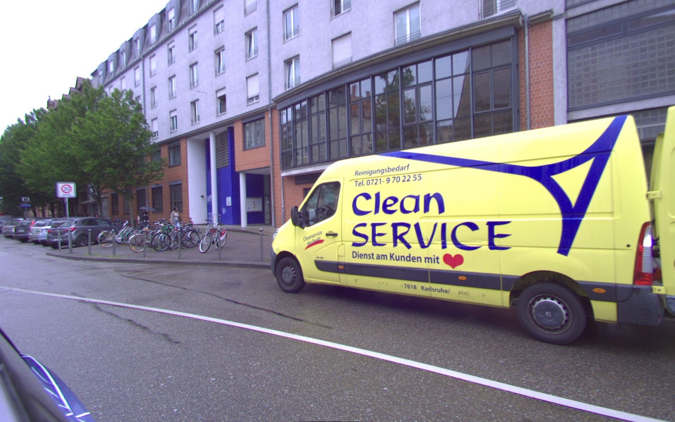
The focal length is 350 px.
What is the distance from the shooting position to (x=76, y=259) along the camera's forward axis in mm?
12949

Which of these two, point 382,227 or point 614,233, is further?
point 382,227

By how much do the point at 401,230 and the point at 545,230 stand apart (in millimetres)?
1788

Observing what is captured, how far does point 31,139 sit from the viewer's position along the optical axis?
3988 centimetres

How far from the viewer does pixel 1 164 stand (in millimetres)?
39095

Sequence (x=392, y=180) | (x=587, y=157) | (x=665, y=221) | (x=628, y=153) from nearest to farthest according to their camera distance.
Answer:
(x=665, y=221), (x=628, y=153), (x=587, y=157), (x=392, y=180)

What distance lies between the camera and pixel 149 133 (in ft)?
90.7

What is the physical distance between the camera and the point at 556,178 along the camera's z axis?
391 cm

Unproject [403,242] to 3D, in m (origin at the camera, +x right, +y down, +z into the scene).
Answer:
(1.01, 0.46, 5.02)

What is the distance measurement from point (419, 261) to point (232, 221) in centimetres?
2121

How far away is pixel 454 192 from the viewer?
4.63 m

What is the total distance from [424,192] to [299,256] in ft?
8.67

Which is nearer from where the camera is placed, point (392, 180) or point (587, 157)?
point (587, 157)

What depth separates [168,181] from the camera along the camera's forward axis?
29.7 m

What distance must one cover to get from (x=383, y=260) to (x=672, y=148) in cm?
337

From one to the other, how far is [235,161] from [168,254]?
1149cm

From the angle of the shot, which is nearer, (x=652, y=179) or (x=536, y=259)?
(x=652, y=179)

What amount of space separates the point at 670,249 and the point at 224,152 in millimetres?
25655

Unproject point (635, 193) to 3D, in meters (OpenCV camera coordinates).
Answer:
(2.98, -0.16, 3.46)

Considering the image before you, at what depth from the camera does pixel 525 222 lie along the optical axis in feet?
13.3

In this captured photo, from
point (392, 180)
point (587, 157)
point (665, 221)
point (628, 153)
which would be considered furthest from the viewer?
point (392, 180)

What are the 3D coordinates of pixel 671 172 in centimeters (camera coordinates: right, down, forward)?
(321, -34, 331)

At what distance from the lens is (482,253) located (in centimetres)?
433
